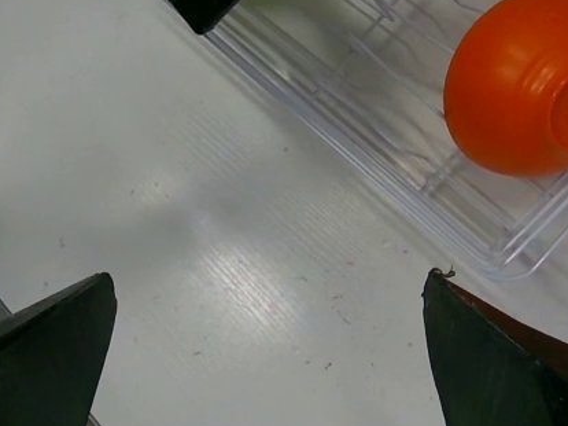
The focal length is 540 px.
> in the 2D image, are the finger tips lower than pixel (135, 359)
no
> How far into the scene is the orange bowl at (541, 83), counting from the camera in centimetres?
roughly 27.5 centimetres
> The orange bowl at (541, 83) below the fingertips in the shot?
no
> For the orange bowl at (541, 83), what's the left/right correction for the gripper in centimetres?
right 13.5 centimetres
